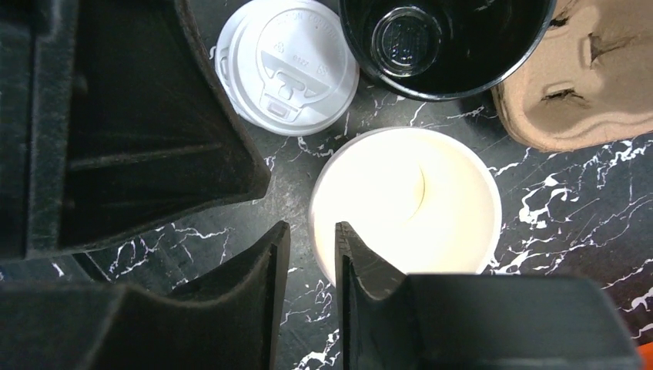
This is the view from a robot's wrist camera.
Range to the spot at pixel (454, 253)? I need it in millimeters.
173 mm or so.

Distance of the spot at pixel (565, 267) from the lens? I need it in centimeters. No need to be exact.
26 cm.

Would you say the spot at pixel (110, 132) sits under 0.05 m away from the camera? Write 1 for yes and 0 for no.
0

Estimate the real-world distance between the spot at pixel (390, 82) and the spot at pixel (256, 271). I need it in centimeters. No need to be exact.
My estimate is 10 cm.

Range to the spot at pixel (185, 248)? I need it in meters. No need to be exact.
Looks like 0.27 m.

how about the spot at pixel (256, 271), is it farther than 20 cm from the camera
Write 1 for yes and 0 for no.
0

